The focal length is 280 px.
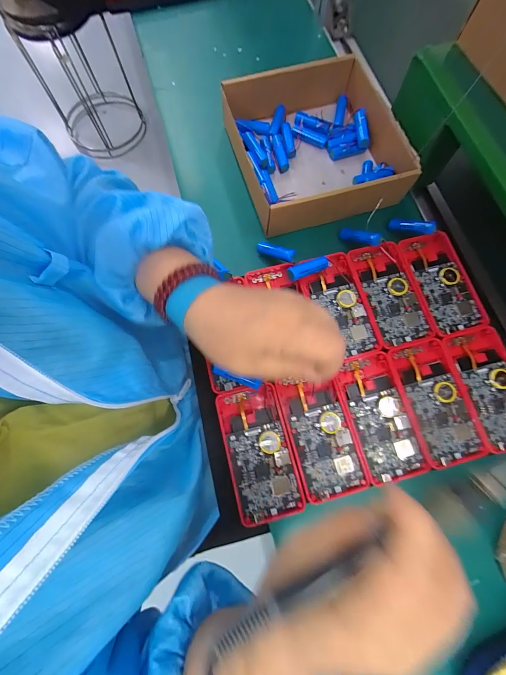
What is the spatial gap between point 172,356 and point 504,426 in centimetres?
35.3

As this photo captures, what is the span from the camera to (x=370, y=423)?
288mm

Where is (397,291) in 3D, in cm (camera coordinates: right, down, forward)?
(16.4, -5.3, 32.4)

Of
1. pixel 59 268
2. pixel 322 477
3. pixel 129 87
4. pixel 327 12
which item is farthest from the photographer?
pixel 129 87

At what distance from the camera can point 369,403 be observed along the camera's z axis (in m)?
0.292

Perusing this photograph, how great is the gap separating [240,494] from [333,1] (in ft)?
2.304

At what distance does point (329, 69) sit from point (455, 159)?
241 millimetres

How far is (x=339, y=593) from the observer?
132 mm

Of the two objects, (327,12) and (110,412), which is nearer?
(110,412)

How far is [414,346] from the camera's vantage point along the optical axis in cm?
30.8

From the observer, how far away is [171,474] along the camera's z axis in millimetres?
238

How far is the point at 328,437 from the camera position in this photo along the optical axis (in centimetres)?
28.3

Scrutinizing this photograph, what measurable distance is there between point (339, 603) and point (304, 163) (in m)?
0.453

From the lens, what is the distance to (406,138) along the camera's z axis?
343 millimetres

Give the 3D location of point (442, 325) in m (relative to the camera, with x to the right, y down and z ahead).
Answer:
(0.212, -0.014, 0.318)

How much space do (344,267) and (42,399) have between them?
1.018ft

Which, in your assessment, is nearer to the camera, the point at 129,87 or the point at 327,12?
the point at 327,12

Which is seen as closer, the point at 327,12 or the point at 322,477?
the point at 322,477

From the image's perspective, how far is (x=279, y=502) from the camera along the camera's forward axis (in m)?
0.267

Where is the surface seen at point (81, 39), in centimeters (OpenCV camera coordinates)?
(-66.1, -115.0, 109.7)

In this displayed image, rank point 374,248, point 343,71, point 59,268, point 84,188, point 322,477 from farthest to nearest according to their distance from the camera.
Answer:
point 343,71, point 374,248, point 322,477, point 84,188, point 59,268

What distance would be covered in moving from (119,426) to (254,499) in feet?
0.465

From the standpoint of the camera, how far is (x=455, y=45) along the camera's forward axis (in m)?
0.315
